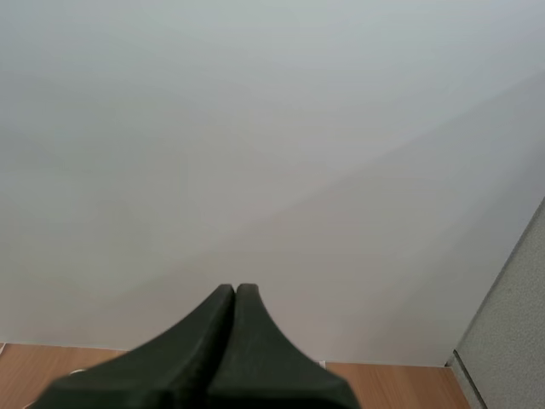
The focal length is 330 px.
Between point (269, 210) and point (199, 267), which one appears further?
point (199, 267)

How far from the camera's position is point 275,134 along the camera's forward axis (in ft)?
1.352

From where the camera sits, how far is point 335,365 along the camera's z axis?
65.6 cm

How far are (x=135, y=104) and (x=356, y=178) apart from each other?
294mm

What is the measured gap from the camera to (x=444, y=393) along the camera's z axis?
0.623 metres

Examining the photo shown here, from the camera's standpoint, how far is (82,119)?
40.1 cm

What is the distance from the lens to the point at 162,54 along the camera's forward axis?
36.2 centimetres

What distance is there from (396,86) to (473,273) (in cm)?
35.5

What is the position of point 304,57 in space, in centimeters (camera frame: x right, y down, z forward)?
(3.3, -16.7, 36.4)

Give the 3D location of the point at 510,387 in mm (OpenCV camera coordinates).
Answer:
(376, 286, 521)

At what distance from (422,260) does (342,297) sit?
146mm

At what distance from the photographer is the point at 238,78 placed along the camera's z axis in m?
0.376

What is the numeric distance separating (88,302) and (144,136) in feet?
1.120

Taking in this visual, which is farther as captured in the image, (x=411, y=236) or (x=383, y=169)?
(x=411, y=236)

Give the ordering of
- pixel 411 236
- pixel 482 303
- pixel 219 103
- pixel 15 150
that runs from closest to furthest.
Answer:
pixel 219 103 → pixel 15 150 → pixel 411 236 → pixel 482 303

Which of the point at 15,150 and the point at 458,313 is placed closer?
the point at 15,150

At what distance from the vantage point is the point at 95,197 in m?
0.461

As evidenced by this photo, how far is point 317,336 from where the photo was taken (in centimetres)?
62.2

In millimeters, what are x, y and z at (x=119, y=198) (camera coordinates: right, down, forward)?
(-218, -13, 462)

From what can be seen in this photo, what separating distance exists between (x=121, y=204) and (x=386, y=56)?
15.46 inches

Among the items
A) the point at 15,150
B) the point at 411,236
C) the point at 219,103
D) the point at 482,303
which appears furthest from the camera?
the point at 482,303

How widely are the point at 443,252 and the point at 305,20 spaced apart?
1.302 ft

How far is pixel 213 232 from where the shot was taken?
0.494 meters
